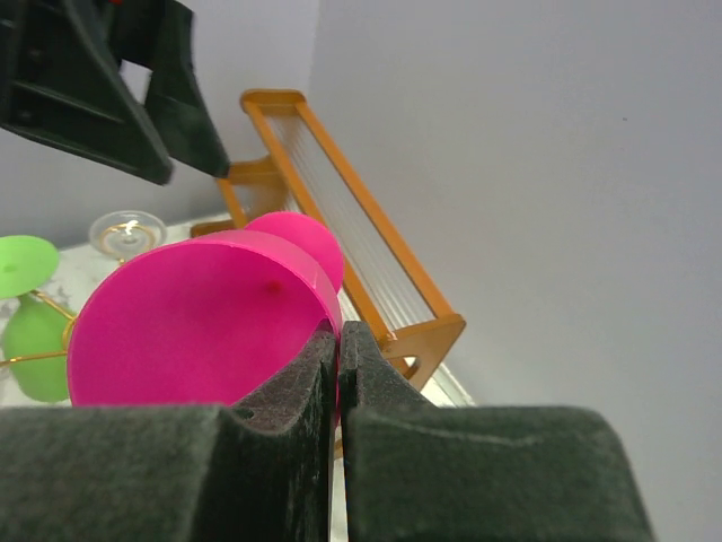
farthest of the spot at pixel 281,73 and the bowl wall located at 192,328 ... the spot at pixel 281,73
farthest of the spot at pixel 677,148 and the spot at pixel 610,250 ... the spot at pixel 610,250
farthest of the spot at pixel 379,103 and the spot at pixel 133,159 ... the spot at pixel 379,103
